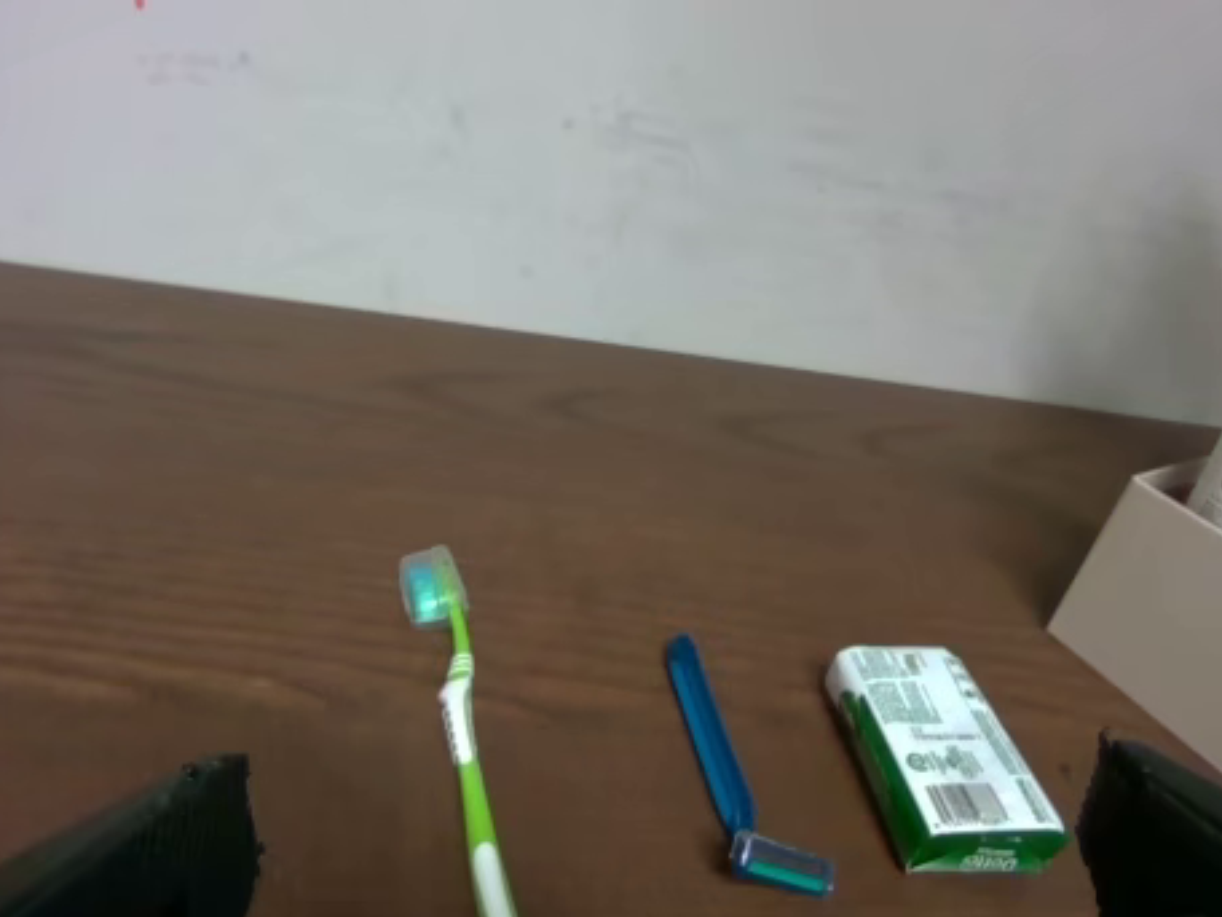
Depth check: which is nearer the camera, the small carton near 963,805 or the green toothbrush?
(A) the green toothbrush (B) the small carton
(B)
Let me know the length of the small carton near 963,805.
(A) 177 mm (B) 86 mm (C) 364 mm (D) 42 mm
(B)
